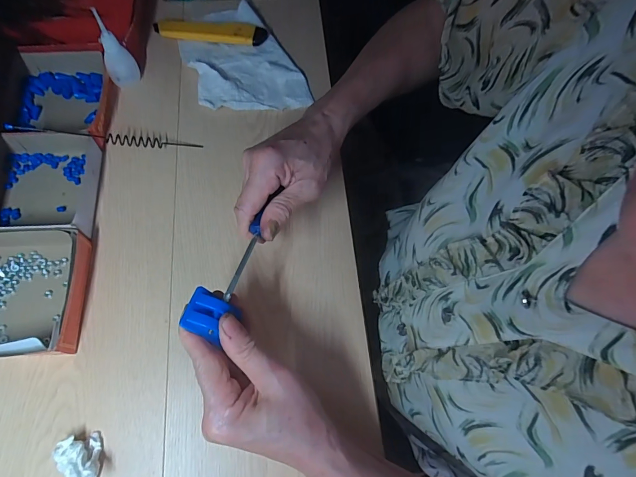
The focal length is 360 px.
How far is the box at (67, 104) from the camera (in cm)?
42.3
